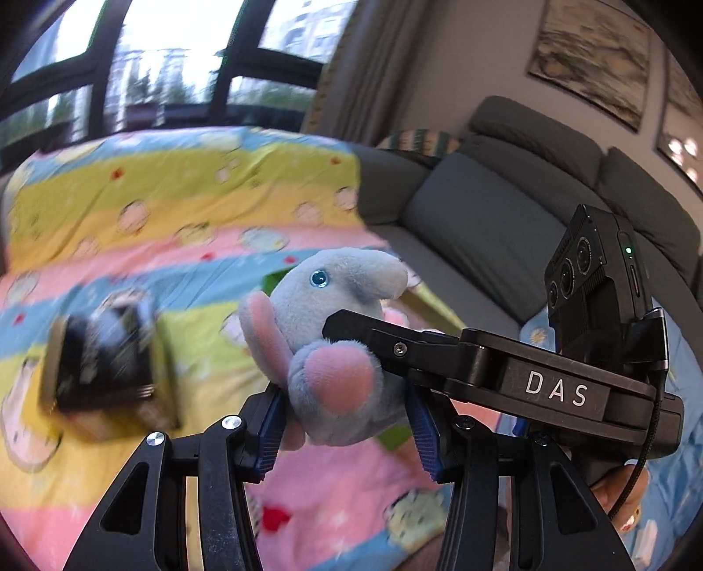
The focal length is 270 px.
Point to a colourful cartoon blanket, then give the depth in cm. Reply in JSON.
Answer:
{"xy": [184, 188], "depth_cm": 47.4}

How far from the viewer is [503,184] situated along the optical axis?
733 millimetres

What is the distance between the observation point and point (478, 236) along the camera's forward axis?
725mm

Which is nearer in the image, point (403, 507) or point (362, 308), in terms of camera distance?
point (362, 308)

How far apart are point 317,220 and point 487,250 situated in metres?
0.49

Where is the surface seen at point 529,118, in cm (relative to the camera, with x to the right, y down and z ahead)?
(67.9, -68.3, 67.2)

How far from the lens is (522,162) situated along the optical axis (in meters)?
0.72

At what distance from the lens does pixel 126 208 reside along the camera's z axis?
0.40 m

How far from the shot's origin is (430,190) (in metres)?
0.84

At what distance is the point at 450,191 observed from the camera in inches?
31.37

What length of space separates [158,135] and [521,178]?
1.08 metres

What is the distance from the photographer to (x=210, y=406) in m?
0.26

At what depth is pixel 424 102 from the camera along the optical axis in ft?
3.59

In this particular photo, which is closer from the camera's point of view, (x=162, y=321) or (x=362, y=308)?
(x=362, y=308)

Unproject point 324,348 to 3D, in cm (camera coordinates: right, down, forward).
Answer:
(-0.8, 1.7, 9.3)

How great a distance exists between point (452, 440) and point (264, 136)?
29.34 inches

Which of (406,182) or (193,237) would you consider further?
(406,182)

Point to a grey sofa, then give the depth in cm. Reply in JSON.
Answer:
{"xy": [483, 229], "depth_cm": 72.1}

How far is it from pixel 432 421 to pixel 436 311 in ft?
1.16

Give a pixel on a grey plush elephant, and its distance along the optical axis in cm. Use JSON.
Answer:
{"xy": [298, 311], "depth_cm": 10.9}
